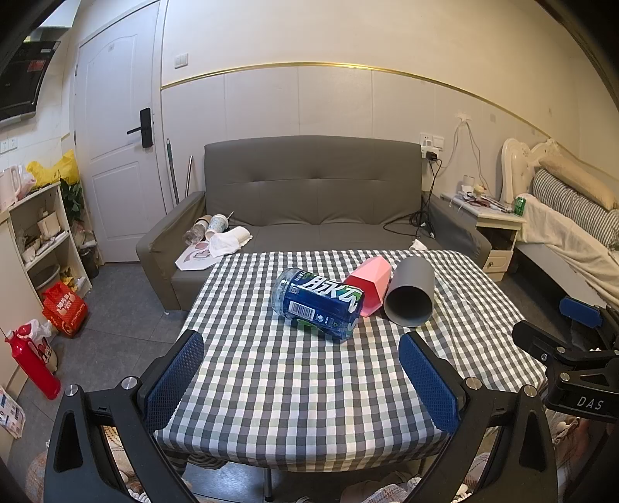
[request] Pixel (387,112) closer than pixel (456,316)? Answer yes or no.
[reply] no
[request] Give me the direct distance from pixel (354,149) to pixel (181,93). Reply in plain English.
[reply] It's about 102.8 cm.
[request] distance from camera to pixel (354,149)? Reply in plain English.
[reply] Pixel (354,149) sits about 107.4 cm away.
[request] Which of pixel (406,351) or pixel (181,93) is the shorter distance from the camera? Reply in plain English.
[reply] Pixel (406,351) is closer to the camera.
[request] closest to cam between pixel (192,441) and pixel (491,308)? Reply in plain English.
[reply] Pixel (192,441), I think.
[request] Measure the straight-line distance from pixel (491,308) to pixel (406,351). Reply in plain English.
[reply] Close to 36.8 cm.
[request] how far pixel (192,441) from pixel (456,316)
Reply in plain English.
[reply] About 39.9 cm.
